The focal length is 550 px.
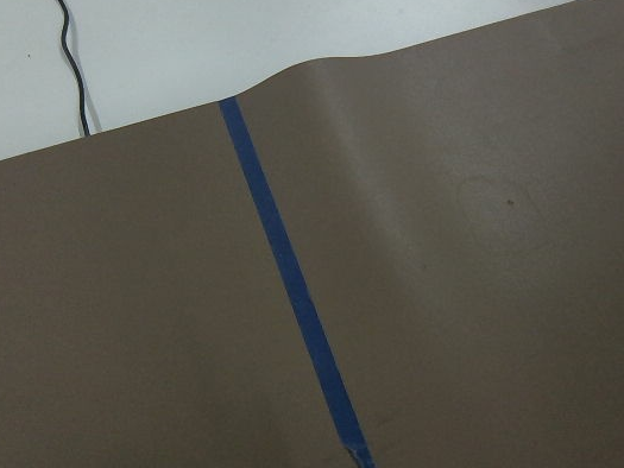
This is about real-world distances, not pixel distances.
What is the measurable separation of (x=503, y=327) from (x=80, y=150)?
0.238 m

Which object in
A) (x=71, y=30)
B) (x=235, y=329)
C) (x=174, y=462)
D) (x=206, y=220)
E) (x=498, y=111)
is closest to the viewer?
(x=174, y=462)

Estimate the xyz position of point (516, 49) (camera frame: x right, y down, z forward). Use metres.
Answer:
(0.123, -0.112, 0.332)

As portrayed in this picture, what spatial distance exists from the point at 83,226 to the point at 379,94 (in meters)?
0.175

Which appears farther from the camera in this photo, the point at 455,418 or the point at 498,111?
the point at 498,111

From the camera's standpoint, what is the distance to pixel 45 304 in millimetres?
267

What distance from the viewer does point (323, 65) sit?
1.051 ft

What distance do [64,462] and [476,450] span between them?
176 mm

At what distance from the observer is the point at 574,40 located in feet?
1.096

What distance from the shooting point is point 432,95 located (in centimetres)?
31.7

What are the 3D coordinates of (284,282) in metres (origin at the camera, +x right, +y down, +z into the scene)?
(-0.013, 0.023, 0.270)

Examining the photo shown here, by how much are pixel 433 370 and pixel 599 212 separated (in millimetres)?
125

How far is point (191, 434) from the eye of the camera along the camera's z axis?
24.0 cm

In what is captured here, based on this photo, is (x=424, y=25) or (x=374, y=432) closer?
(x=374, y=432)

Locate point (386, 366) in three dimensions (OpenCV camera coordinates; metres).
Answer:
(0.034, 0.061, 0.251)

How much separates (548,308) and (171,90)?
0.333 metres

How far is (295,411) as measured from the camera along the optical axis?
243 mm

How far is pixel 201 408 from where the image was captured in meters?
0.245

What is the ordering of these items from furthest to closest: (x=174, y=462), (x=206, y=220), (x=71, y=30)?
(x=71, y=30) > (x=206, y=220) > (x=174, y=462)

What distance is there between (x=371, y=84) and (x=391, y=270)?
0.115m

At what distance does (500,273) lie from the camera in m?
0.270

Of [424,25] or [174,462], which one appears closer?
[174,462]

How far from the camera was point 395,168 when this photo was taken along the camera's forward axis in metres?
0.297
